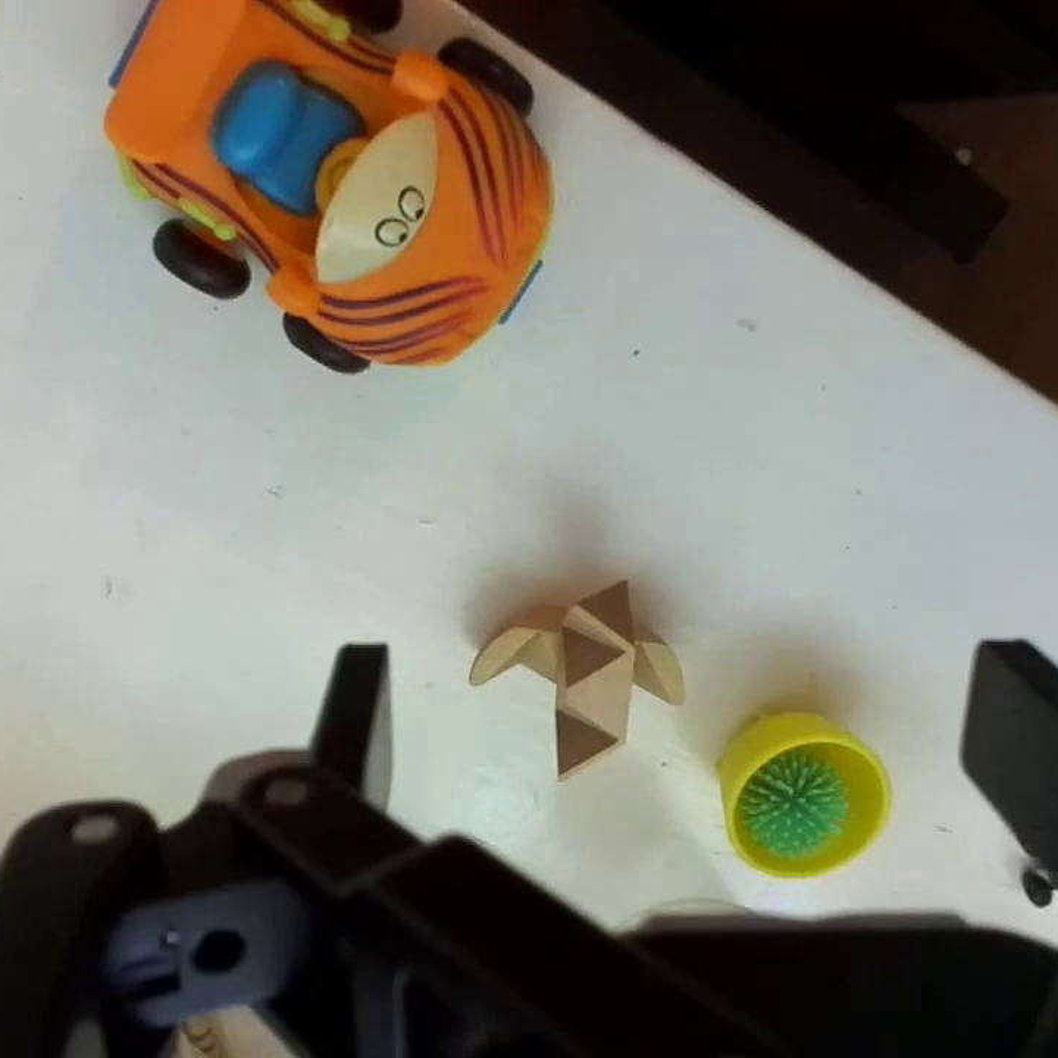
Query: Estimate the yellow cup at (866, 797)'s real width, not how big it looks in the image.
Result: around 5.7 centimeters
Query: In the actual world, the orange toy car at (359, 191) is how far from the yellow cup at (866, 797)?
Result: around 25.6 centimeters
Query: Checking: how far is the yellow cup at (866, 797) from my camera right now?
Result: around 36.5 centimeters
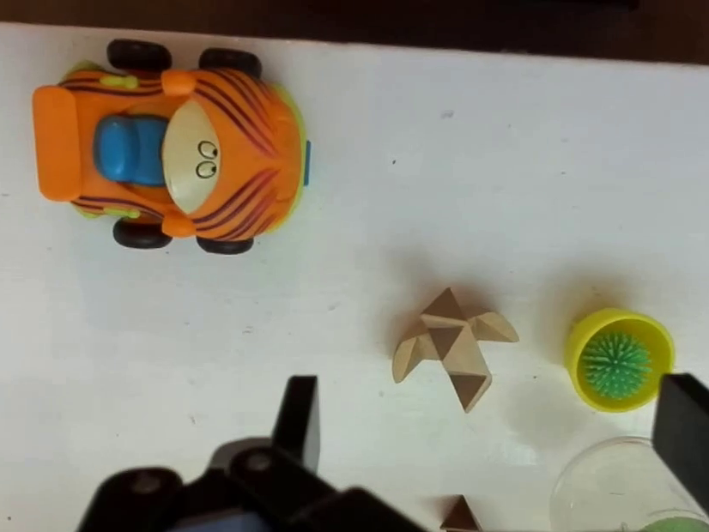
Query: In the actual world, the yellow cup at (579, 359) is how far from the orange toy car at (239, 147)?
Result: around 21.2 centimeters
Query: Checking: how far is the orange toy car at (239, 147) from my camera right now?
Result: around 27.3 centimeters
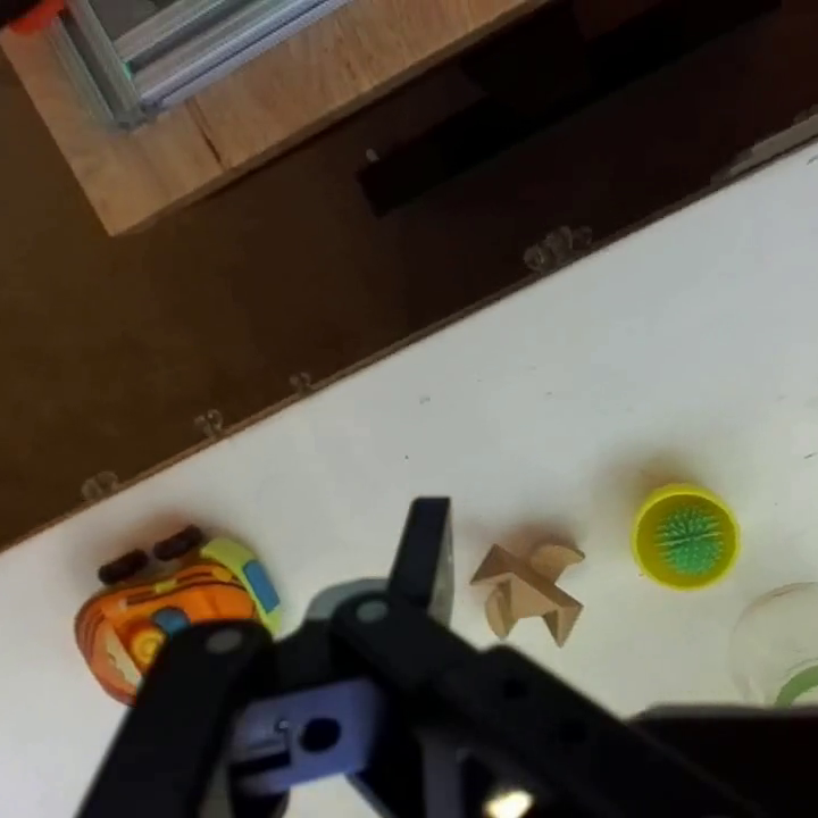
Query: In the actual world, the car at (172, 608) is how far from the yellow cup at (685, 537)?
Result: around 28.8 centimeters
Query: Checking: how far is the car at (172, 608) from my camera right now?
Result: around 46.7 centimeters
